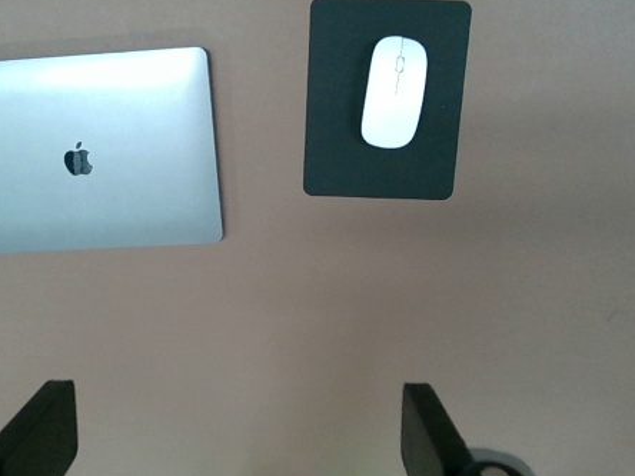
Give your best guess for how wide the white mouse is.
Answer: 6 cm, roughly.
So how long's the white mouse?
Answer: About 11 cm.
Calculate the distance from the closed silver laptop near (76,153) to the white mouse near (392,93).
Answer: Roughly 34 cm.
